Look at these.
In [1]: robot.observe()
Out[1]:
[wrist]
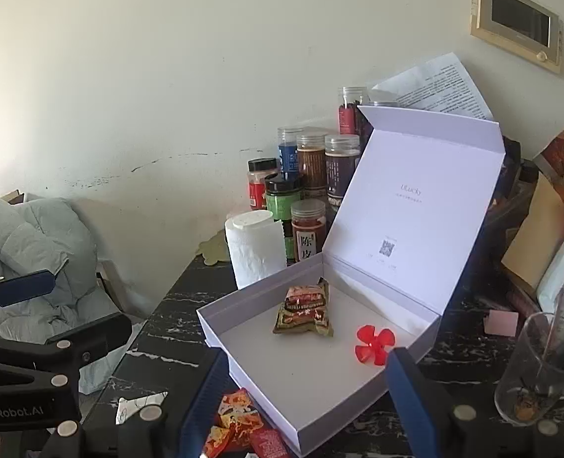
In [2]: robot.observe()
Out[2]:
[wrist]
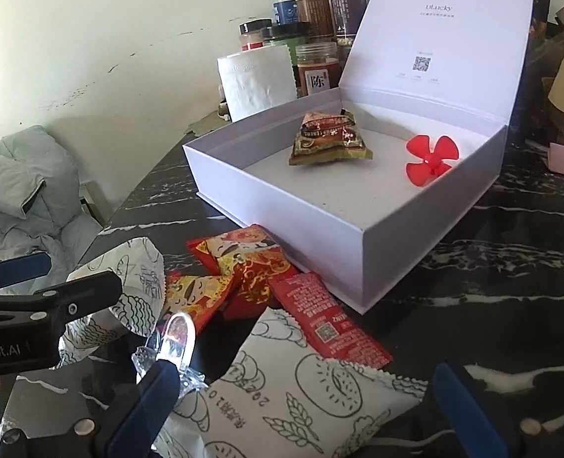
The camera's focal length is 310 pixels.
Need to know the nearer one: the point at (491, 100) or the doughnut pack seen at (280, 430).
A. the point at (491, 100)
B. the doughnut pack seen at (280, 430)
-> B
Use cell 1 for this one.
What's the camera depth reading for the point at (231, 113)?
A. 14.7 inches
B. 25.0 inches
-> B
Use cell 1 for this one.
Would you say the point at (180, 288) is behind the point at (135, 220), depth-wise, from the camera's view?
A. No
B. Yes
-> A
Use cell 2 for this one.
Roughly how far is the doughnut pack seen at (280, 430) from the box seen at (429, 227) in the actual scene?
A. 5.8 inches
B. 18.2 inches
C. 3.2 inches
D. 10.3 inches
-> A
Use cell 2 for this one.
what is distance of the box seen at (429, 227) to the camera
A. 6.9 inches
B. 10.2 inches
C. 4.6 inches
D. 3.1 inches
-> A
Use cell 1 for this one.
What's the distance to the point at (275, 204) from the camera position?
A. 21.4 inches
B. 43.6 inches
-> A
